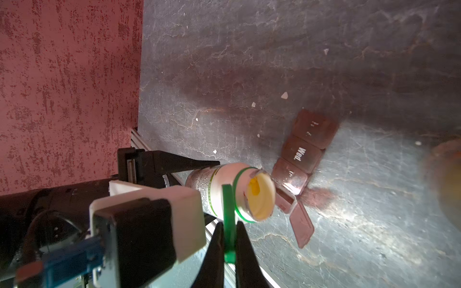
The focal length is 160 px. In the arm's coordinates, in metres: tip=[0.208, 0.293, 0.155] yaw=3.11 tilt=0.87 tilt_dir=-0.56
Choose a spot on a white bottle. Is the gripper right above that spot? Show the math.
White bottle: at (250, 180)
Spot straight below the gripper: (225, 232)
Offset right in the image ≈ -0.010 m (measured parallel to the ground, though from here the point appears right of the landing spot)
Offset up in the image ≈ 0.019 m
Image right, in the arm's axes = (cos(yaw), sin(yaw)) = (cos(3.11), sin(3.11)) = (-1.000, 0.032)
Image up, in the arm's axes = (-sin(yaw), cos(yaw)) = (-0.032, -1.000)
Move = offset right * image right + offset up * image up = -0.010 * (-1.000, 0.032) + 0.019 * (-0.032, -1.000) = (0.009, -0.019) m
New position = tip + move = (0.208, 0.293) + (0.009, -0.019) = (0.217, 0.274) m
Distance to move = sqrt(0.009^2 + (-0.019)^2) = 0.021 m
Lined up (within 0.02 m)? 0.021 >= 0.02, so no
